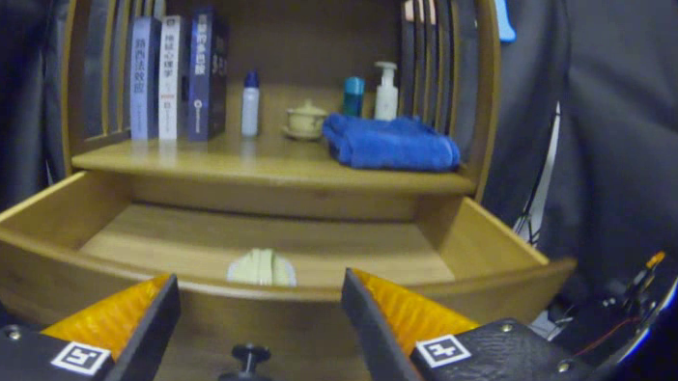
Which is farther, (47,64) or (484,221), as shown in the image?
(47,64)

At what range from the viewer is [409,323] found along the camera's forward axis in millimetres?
107

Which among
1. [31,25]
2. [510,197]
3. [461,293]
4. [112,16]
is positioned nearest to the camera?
[461,293]

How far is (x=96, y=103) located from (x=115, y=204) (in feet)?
1.12

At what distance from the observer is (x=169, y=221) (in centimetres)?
42.4

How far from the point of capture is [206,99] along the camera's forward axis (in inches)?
18.61

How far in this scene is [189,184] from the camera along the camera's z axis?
457 mm

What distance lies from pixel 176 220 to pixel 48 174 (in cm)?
51.6

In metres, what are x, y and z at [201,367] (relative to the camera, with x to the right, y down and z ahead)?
(-0.088, 0.153, 0.181)

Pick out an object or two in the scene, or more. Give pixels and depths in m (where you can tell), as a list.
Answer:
- pump bottle [385, 91]: 0.592 m
- small white bottle [249, 103]: 0.551 m
- lidded cup [305, 120]: 0.564 m
- dark round knob [249, 356]
- countertop [215, 162]: 0.378 m
- folded blue towel [391, 144]: 0.409 m

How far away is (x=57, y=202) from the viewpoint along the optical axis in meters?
0.26

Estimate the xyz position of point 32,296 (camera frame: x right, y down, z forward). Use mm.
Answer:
(-228, 110, 147)

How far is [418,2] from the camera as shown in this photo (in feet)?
1.76

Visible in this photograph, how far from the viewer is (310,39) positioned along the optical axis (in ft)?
2.03

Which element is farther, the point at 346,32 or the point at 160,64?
the point at 346,32

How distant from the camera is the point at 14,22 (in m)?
0.32

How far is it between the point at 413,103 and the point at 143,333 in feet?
2.03

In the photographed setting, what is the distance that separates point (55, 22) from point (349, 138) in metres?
0.79
